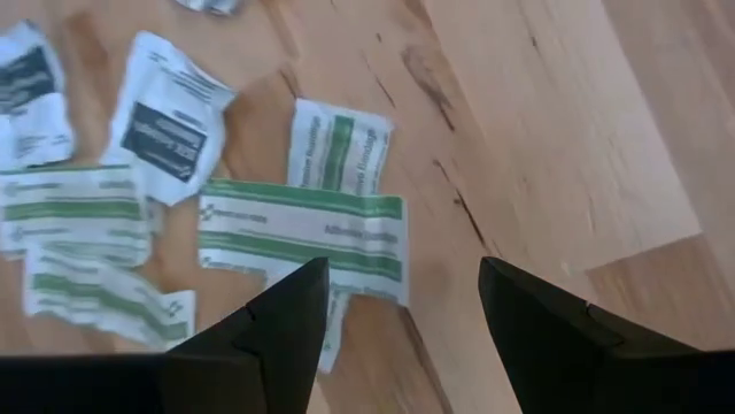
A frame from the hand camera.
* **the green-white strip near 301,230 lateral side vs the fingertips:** Left
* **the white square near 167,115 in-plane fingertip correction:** Left 8.9 cm and up 3.9 cm
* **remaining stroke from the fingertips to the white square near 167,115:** 4.7 cm
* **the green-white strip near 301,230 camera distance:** 12.9 cm
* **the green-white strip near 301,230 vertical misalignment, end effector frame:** Up 0.3 cm
